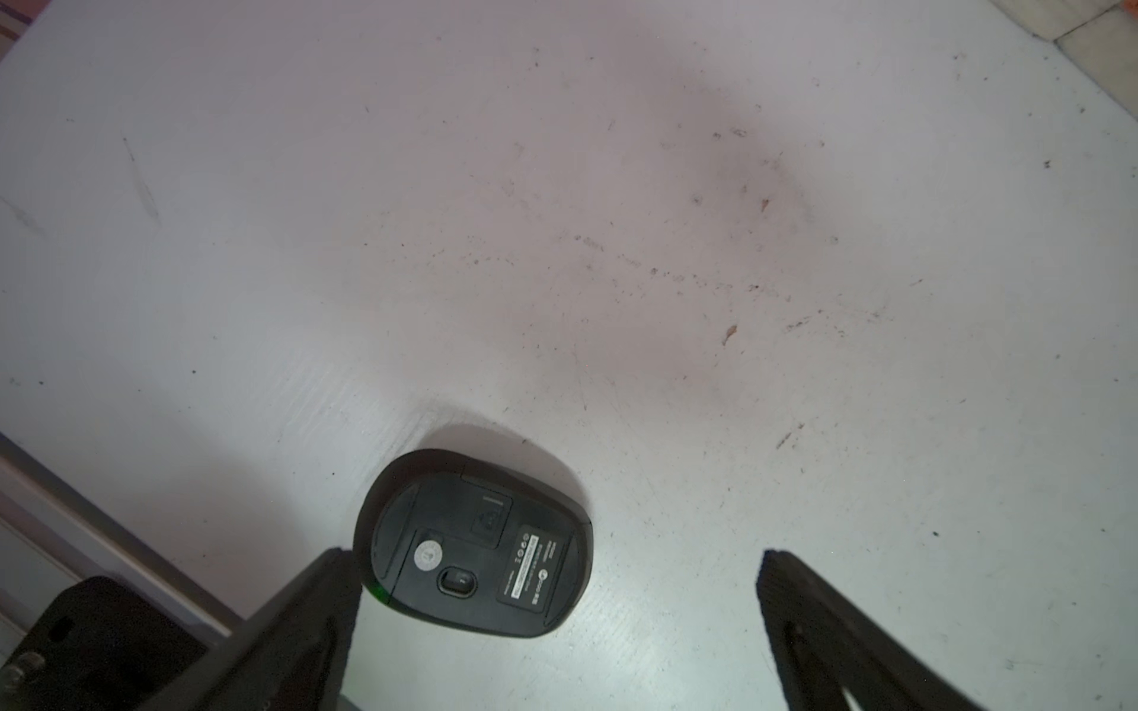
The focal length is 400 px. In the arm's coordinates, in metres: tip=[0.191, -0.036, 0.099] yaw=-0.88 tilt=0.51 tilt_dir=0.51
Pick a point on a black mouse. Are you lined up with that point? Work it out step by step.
Black mouse: at (472, 549)
Where the gripper would land: (551, 470)
Gap right in the image ~ -0.033 m
Gap up in the image ~ -0.021 m
Image right, in the arm's axes = (cos(yaw), sin(yaw)) = (cos(-0.88), sin(-0.88)) = (0.637, -0.771)
Image up, in the arm's axes = (-sin(yaw), cos(yaw)) = (0.771, 0.637)
Move = gap right * image right + gap up * image up = -0.033 * (0.637, -0.771) + (-0.021) * (0.771, 0.637) = (-0.037, 0.012) m
Target = tip + move = (0.191, -0.036) + (-0.037, 0.012) = (0.154, -0.024) m
Distance to move = sqrt((-0.037)**2 + 0.012**2) = 0.039 m
Lined up (within 0.02 m)? 0.039 >= 0.02, so no
